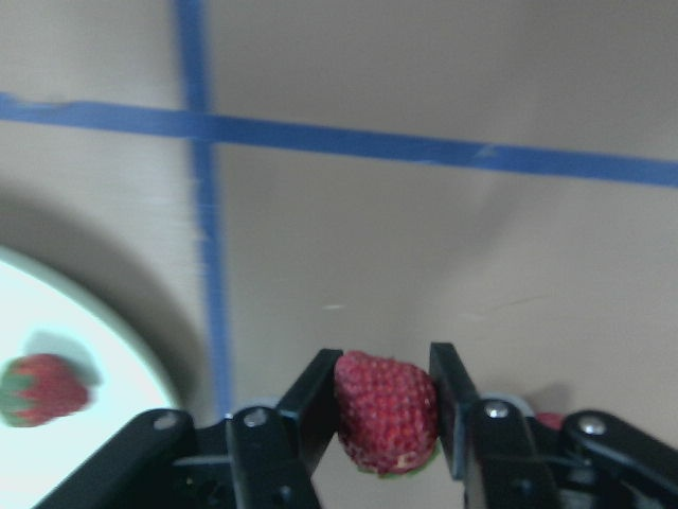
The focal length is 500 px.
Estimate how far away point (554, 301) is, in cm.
20.7
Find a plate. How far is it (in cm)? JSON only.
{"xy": [50, 315], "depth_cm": 20.6}
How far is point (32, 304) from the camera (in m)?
0.203
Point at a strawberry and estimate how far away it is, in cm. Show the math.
Location: (385, 397)
Endpoints: (386, 358), (386, 473)
Span in the image = 473 − 358 = 115 px
True span ≈ 2.9 cm
Distance = focal length × true span / span in the image = 500 × 2.9 / 115 = 12.6 cm
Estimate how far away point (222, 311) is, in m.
0.212
